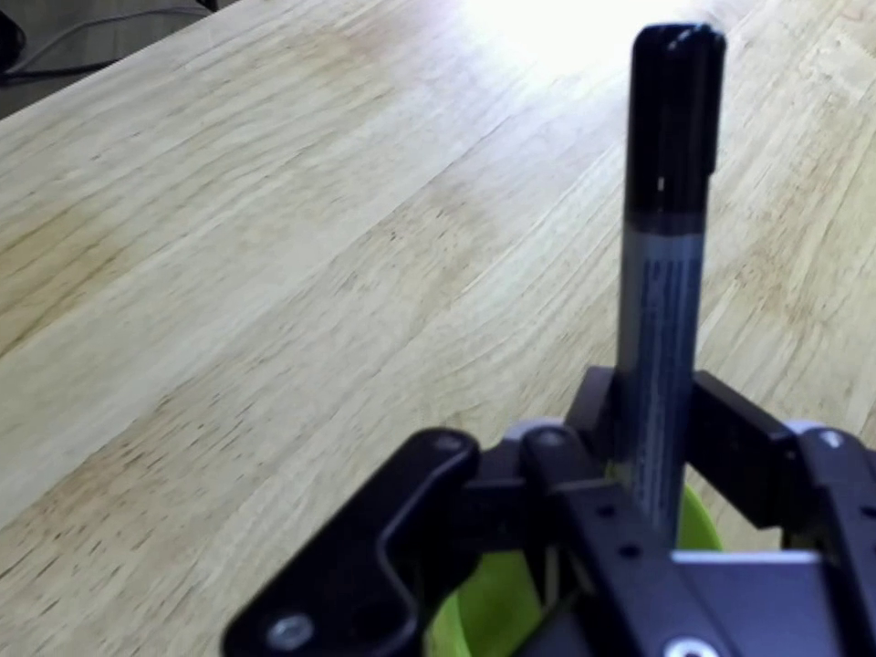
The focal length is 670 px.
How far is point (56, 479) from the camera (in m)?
0.237
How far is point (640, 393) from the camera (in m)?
0.158
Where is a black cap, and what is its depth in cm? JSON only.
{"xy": [678, 51], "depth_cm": 13.3}
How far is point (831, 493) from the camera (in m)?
0.103
